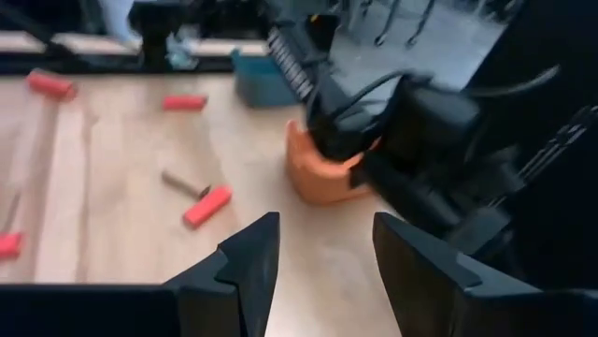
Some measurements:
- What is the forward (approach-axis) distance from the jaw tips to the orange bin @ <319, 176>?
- 30.7cm.
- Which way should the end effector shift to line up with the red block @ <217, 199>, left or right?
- Left.
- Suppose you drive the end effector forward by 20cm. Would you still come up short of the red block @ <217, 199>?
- Yes.
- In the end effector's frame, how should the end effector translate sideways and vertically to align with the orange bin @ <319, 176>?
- Right by 1.5cm; down by 10.5cm.
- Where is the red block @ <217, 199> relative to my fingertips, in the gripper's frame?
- Left by 13.3cm; down by 14.0cm; forward by 30.1cm.
